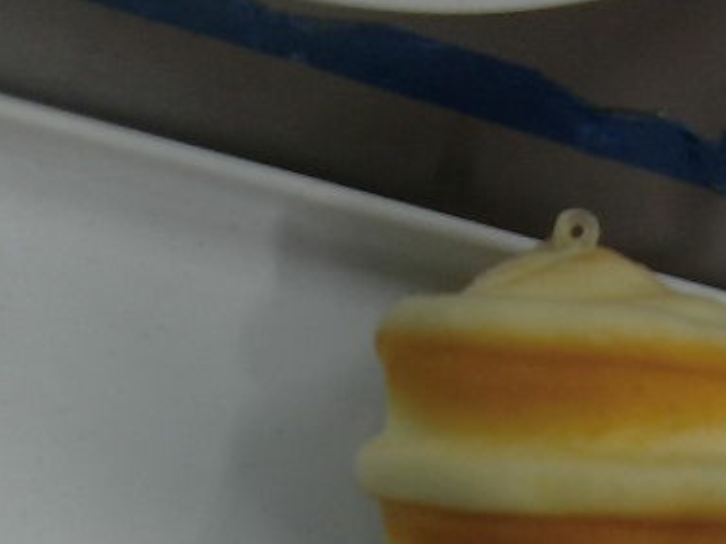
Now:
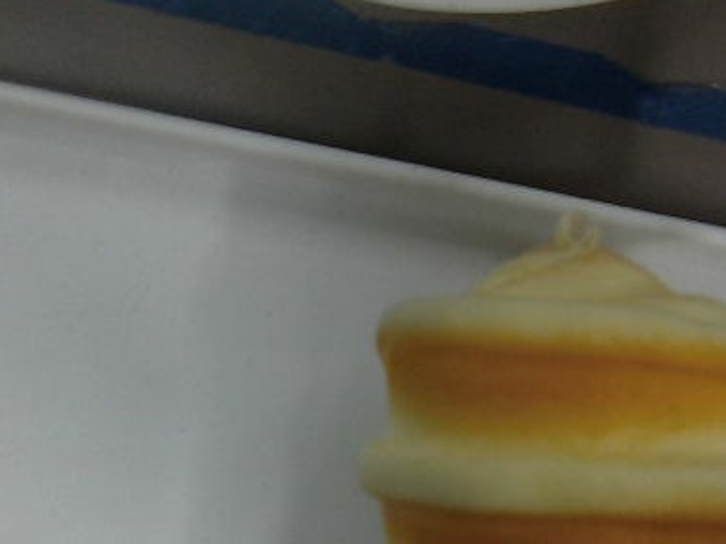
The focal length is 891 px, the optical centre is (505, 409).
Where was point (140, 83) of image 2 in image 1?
[12, 66]
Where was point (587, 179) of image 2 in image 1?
[516, 209]
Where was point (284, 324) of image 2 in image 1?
[165, 350]
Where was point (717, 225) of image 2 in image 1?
[658, 269]
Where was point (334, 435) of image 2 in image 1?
[217, 478]
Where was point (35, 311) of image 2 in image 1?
out of view
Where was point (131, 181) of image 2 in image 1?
out of view
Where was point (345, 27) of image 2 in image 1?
[251, 20]
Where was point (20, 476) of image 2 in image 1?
out of view
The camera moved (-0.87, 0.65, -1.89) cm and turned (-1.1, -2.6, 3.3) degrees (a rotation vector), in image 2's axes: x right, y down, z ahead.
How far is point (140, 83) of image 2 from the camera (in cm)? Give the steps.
Match in image 1: (12, 66)
Lens distortion: small
Corrected for the turn = (12, 66) rotated by (1.1, 2.6, -3.3) degrees = (41, 82)
Disparity in x = 41 - 140 = -99 px
Pixels from centre = 41 - 505 = -464 px
Depth = (focal length * move right - pixels from centre * move ahead) / disparity = (891 * (-0.87) - (-464) * (-1.89)) / (-99) = (-775.17 - 876.96) / (-99) = -1652.13 / (-99) = 16.7 cm
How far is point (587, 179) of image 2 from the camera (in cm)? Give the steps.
Match in image 1: (516, 209)
Lens distortion: small
Corrected for the turn = (516, 209) rotated by (1.1, 2.6, -3.3) degrees = (545, 189)
Disparity in x = 545 - 587 = -42 px
Pixels from centre = 545 - 505 = 40 px
Depth = (focal length * move right - pixels from centre * move ahead) / disparity = (891 * (-0.87) - 40 * (-1.89)) / (-42) = (-775.17 - (-75.6)) / (-42) = -699.57 / (-42) = 16.7 cm
